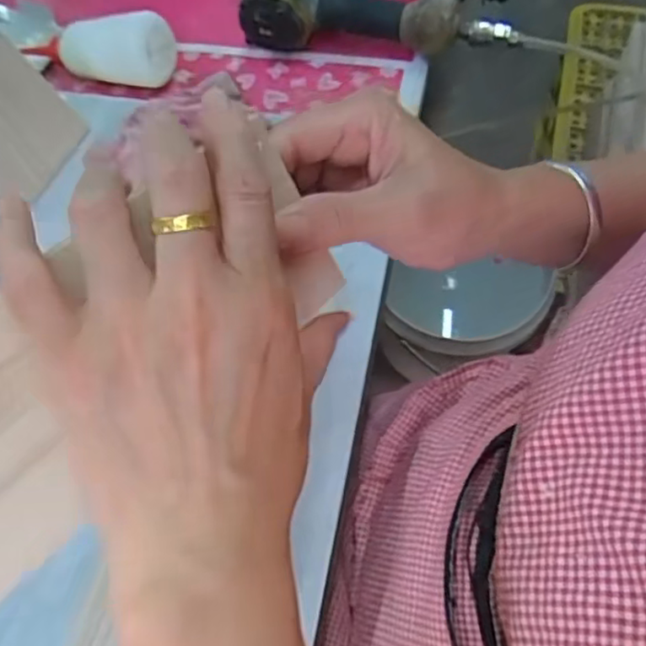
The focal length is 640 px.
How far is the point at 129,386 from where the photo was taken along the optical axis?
8.12 inches

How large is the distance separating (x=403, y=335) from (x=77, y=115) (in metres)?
0.453

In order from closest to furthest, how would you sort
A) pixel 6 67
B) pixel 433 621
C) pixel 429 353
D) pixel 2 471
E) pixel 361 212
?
pixel 2 471
pixel 361 212
pixel 433 621
pixel 6 67
pixel 429 353

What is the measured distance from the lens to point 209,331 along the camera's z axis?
0.209 meters

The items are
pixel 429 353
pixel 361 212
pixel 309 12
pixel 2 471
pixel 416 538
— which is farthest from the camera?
pixel 429 353

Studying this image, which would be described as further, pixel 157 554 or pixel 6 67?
pixel 6 67

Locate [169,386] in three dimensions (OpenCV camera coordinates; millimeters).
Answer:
(-48, 19, 206)

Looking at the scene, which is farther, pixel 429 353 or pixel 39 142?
pixel 429 353

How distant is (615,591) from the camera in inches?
8.34

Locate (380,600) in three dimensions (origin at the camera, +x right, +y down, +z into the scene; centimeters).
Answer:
(4.0, 18.3, 43.7)

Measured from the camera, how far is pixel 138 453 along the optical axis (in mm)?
207

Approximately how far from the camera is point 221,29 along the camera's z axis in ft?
2.316

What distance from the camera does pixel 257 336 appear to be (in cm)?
21.5

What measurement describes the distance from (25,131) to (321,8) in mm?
277

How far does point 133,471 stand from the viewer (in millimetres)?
207

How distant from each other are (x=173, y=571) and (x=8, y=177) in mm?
447

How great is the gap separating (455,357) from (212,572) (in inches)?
25.42

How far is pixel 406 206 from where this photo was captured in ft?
0.867

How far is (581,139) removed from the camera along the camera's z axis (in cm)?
96.6

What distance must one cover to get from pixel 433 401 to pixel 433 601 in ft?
0.555

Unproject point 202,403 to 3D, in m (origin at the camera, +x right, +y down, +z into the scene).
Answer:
(-0.038, 0.025, 0.209)

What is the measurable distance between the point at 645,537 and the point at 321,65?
0.514m

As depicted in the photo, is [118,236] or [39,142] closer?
[118,236]
